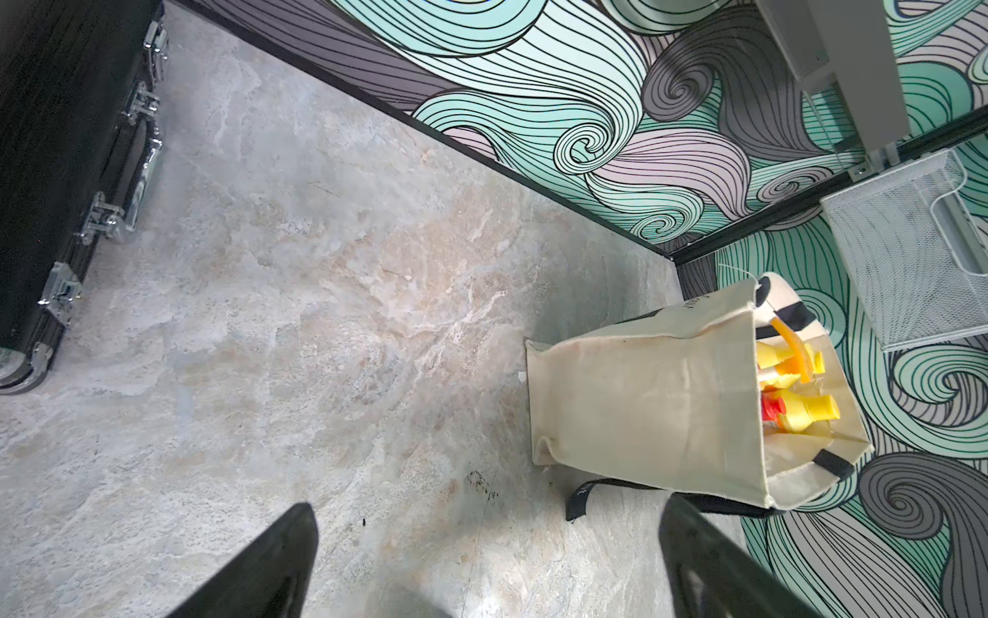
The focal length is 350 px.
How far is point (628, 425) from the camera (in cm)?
33.9
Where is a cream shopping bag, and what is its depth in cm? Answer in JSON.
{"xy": [641, 417], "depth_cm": 32.9}
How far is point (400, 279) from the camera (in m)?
0.39
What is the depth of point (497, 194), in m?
0.54
